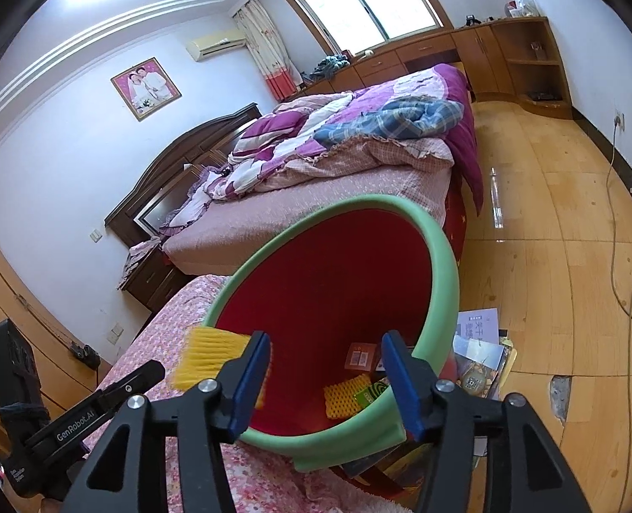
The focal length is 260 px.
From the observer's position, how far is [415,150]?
0.490 metres

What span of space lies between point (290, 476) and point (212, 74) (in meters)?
3.363

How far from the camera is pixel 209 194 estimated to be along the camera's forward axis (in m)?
1.800

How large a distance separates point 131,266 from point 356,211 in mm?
1965

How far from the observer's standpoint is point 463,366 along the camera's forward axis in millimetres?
306

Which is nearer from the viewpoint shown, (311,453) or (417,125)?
(311,453)

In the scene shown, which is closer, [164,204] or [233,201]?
[233,201]

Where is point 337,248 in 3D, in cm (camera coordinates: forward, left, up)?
(30.3, -2.6, 1.0)

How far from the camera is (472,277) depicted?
0.752 meters

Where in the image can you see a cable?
(630, 311)

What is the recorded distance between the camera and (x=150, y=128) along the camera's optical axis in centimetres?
186.5

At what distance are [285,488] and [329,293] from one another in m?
0.244

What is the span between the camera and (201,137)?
2.240 meters

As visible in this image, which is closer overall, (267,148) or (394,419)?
(394,419)

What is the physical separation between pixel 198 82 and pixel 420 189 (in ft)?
9.537

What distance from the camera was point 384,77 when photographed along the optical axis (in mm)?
2209

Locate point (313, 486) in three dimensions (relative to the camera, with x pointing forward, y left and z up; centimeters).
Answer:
(16.7, 0.4, -21.1)

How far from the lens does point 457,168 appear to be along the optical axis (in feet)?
1.963

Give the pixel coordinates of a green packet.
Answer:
[372,393]
